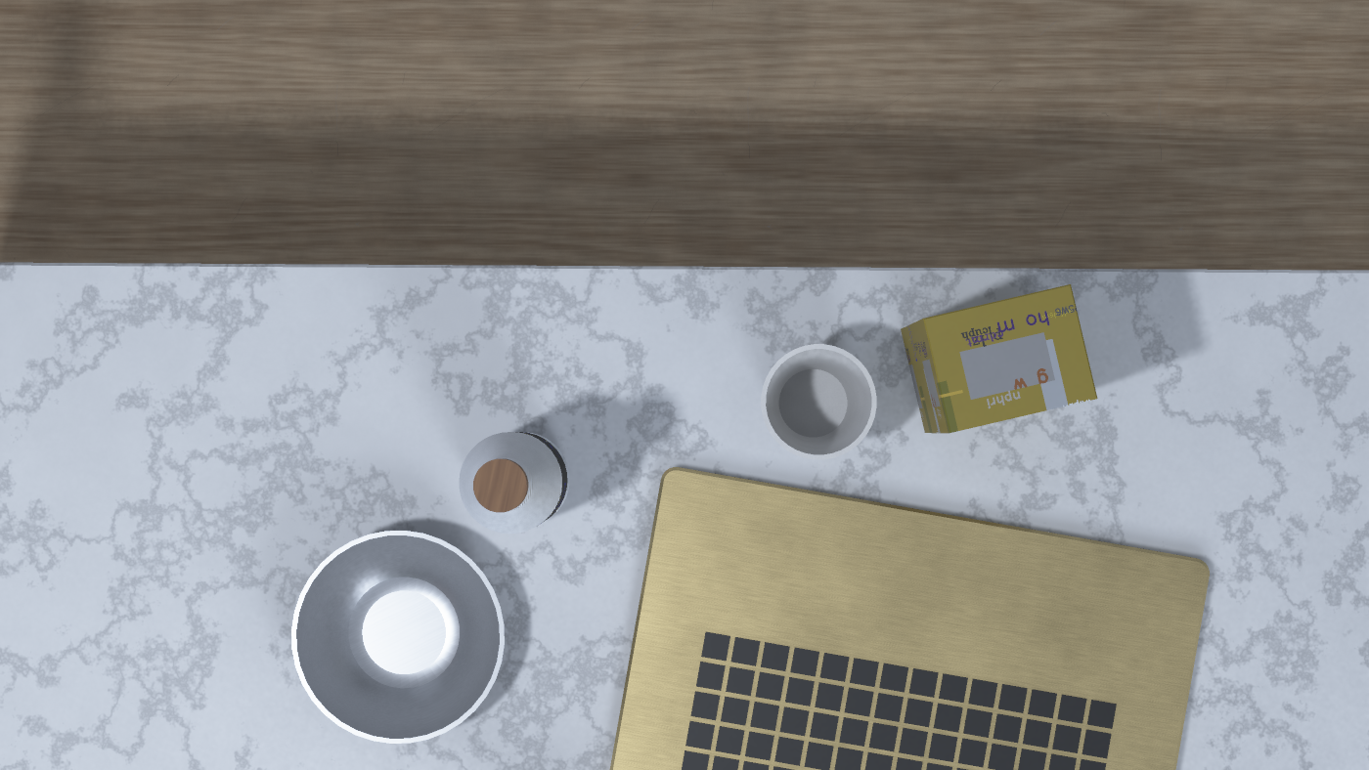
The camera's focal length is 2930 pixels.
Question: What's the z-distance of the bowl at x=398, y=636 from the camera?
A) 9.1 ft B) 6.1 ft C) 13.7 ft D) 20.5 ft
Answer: B

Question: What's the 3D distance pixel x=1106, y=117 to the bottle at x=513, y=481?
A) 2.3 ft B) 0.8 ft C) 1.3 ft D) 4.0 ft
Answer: D

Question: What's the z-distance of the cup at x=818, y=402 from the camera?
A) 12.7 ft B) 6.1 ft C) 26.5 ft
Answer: B

